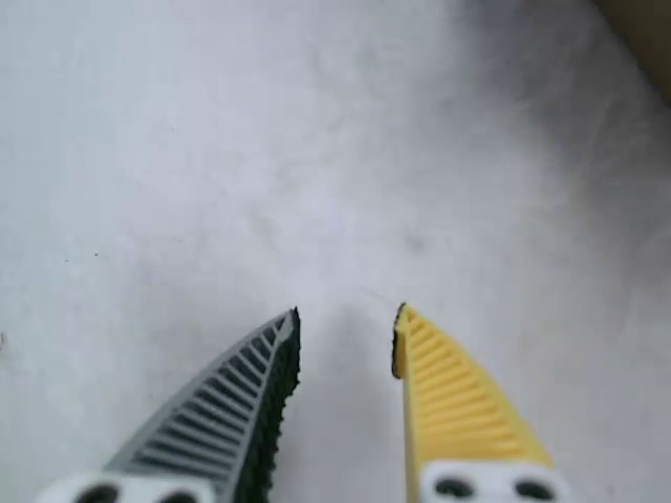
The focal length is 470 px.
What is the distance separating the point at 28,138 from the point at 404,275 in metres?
0.248

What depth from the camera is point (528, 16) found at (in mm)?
188

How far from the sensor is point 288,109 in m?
0.220

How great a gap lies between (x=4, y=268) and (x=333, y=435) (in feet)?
0.701

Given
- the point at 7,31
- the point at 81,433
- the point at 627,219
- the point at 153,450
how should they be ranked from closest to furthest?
1. the point at 153,450
2. the point at 627,219
3. the point at 81,433
4. the point at 7,31

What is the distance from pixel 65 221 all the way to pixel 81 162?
0.034 m

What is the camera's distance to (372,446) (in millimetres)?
174

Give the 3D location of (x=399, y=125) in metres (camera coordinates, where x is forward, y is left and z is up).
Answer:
(0.198, -0.026, 0.053)

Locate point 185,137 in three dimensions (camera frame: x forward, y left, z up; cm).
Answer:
(24.0, 7.7, 5.8)

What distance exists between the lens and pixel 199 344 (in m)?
0.214

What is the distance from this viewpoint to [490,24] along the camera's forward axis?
0.192m

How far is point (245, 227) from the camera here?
218 mm

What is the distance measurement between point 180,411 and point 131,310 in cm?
15.8

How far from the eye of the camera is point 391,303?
18.3 centimetres

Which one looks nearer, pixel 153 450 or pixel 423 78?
pixel 153 450

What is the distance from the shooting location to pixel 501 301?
16.9cm

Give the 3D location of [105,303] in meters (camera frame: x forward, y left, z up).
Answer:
(0.235, 0.115, -0.025)

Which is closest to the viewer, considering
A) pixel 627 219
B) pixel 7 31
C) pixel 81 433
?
pixel 627 219

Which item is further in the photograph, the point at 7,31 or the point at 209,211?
the point at 7,31

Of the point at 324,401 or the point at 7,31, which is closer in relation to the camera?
the point at 324,401

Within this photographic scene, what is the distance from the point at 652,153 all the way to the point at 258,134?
158 mm

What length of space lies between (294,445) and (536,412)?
0.091 meters

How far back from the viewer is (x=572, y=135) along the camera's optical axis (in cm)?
17.2
